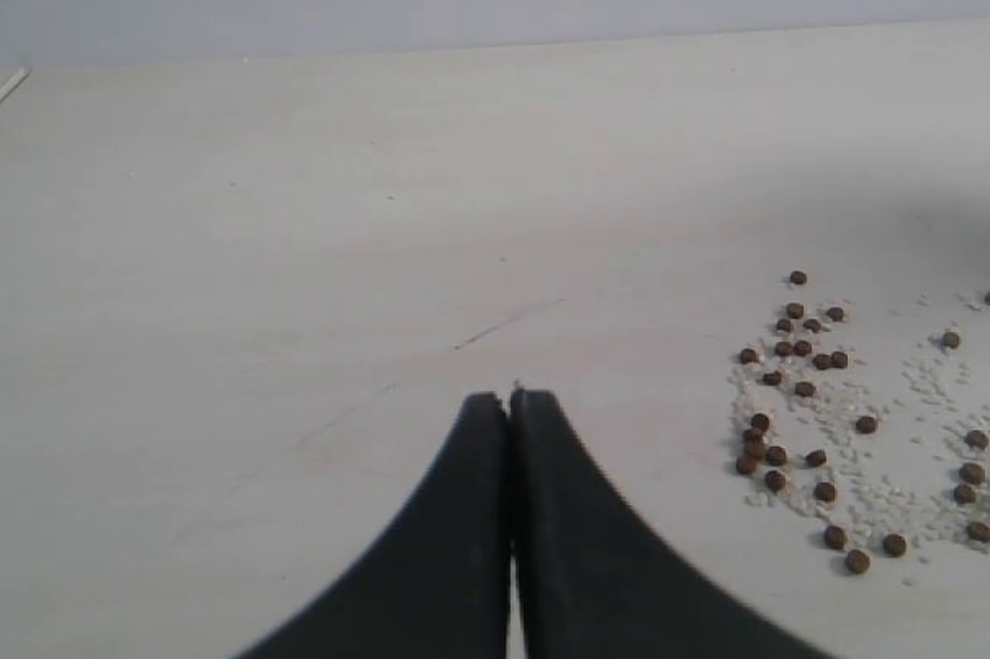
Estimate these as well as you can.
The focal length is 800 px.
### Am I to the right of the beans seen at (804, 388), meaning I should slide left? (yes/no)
No.

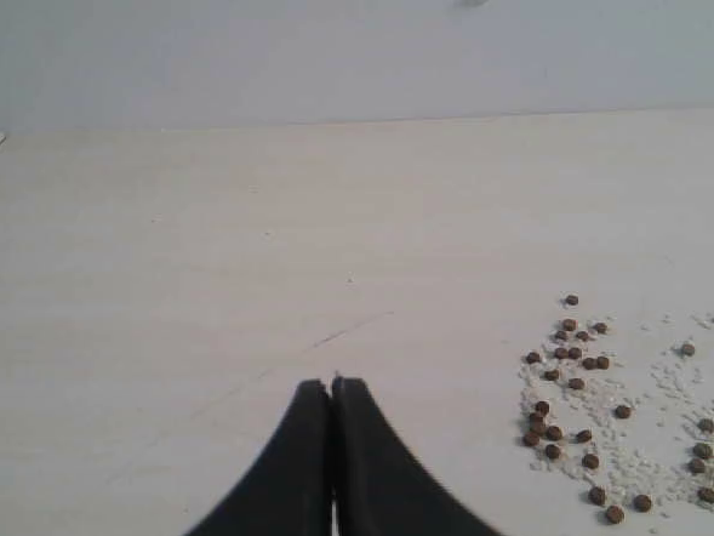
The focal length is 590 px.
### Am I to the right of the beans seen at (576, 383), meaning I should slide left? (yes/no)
No.

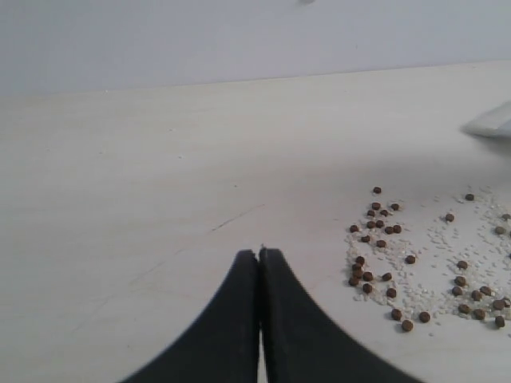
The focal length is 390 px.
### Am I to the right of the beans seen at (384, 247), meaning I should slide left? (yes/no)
No.

